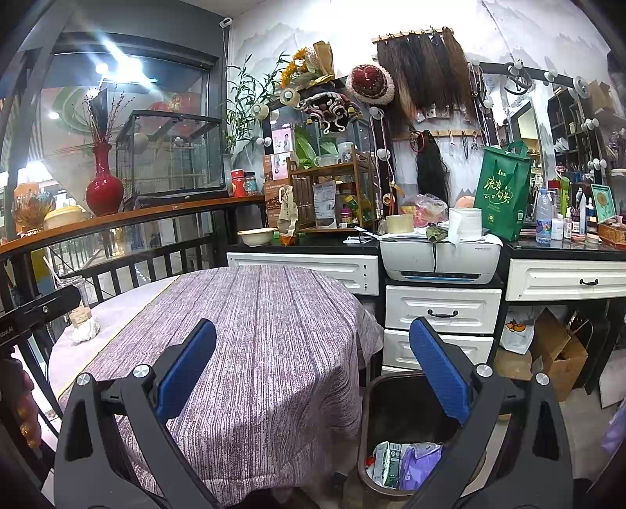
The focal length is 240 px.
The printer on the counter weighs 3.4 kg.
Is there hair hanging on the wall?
Yes, long dark hair.
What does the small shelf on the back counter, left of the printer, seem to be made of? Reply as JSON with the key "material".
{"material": "wood"}
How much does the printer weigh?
3.4 kg
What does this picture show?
A cluttered room with a cloth-covered table in front, counters and drawers along the back, and a gripper with blue pads reaching in from the bottom.
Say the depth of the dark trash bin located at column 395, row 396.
45.6 cm
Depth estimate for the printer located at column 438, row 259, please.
66.9 cm
